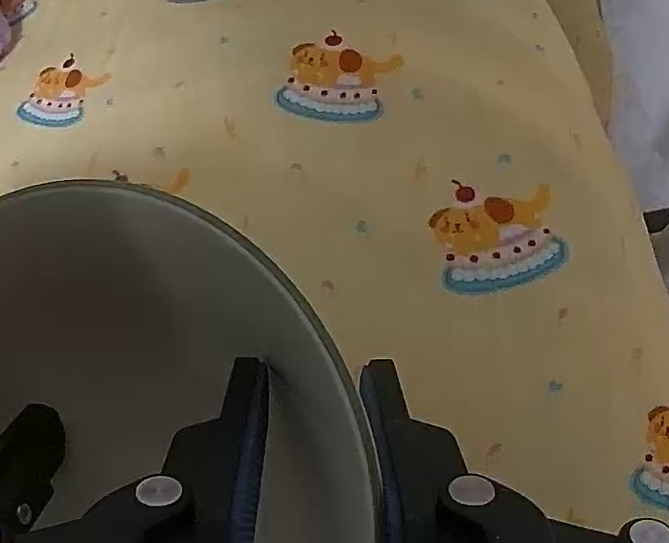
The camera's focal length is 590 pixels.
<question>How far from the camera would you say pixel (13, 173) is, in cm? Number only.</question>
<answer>20.5</answer>
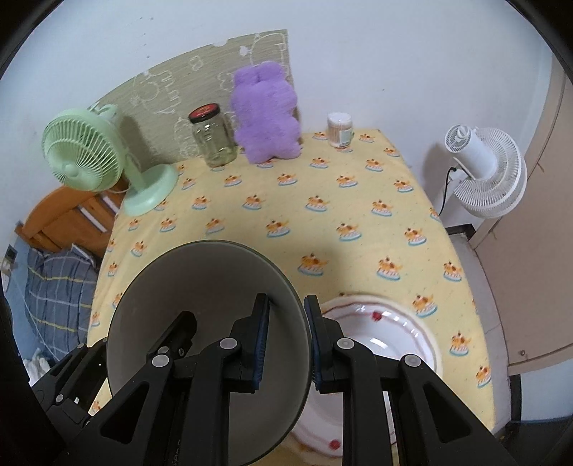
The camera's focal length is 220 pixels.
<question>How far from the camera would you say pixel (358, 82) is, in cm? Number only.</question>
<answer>40.0</answer>
